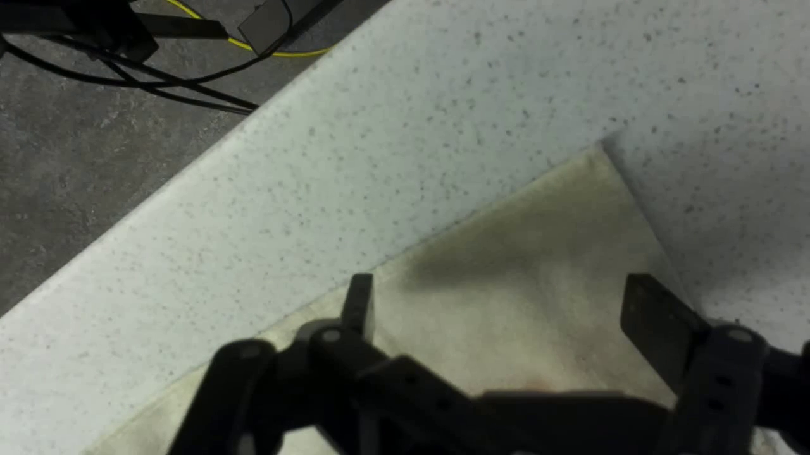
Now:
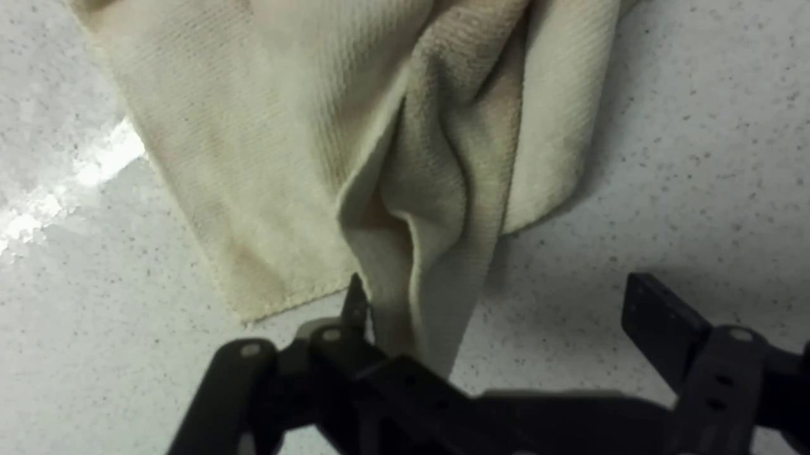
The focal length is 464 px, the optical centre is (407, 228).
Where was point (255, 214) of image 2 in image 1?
out of view
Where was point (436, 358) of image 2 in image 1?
out of view
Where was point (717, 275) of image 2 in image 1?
out of view
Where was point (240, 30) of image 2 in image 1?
hidden
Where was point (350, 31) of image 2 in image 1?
out of view
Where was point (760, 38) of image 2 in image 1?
out of view
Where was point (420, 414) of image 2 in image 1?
on the gripper
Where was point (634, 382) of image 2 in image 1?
out of view
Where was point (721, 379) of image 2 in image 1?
on the gripper
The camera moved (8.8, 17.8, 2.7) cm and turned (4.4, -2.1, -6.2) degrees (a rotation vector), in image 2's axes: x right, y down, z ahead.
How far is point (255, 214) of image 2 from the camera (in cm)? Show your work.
Same point in image 1: out of view, so can't triangulate
Estimated depth ≈ 18.8 cm
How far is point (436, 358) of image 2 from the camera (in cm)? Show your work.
Same point in image 1: out of view, so can't triangulate
Estimated depth ≈ 14.4 cm
